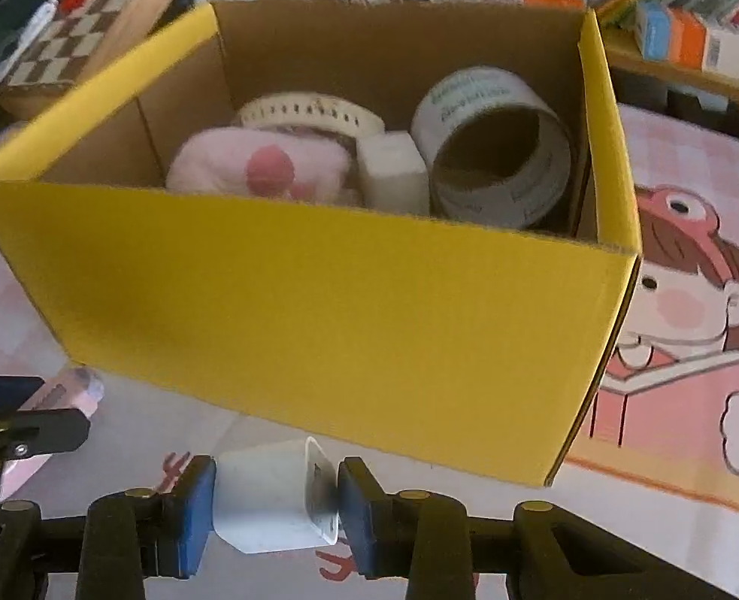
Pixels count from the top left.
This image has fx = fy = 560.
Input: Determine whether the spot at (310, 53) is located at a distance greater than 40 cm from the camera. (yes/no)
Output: no
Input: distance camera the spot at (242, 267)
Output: 16.4 cm
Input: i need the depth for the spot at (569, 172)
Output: 29.0 cm
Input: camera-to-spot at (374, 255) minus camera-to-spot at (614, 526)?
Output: -4.5 cm
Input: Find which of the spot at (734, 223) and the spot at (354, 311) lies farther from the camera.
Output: the spot at (734, 223)
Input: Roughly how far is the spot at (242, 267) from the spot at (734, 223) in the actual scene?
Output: 32.3 cm
